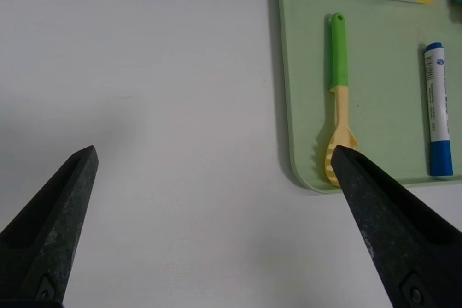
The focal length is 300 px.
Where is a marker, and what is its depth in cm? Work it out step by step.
Pixel: (441, 165)
Edge pixels: (435, 43), (441, 176)
Apparent size = sqrt((441 - 435)**2 + (176 - 43)**2) = 133 px
Actual size ~ 14.2 cm
Depth = focal length * actual size / apparent size = 300 * 14.2 / 133 = 32.0 cm
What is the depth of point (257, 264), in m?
0.274
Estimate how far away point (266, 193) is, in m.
0.279
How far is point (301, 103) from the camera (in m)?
0.289
